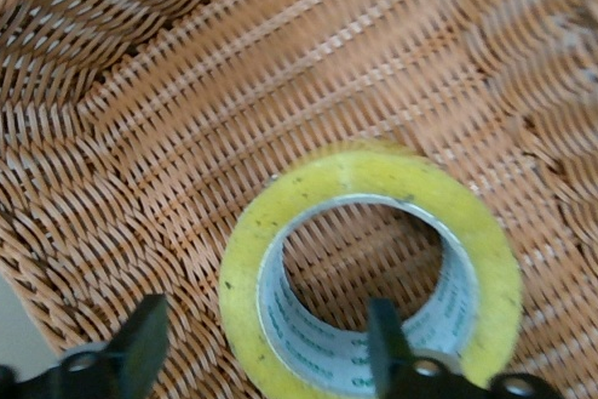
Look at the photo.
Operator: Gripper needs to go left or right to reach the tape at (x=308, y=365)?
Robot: The answer is right.
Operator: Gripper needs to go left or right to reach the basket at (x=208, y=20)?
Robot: The answer is left.
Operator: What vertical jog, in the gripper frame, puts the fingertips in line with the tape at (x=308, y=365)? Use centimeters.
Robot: Shift 2.7 centimeters down.
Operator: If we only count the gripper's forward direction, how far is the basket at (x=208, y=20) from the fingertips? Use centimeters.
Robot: I'd say 6.3 centimeters.
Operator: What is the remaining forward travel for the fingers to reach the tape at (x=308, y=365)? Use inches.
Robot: 1.0 inches in the pointing direction.
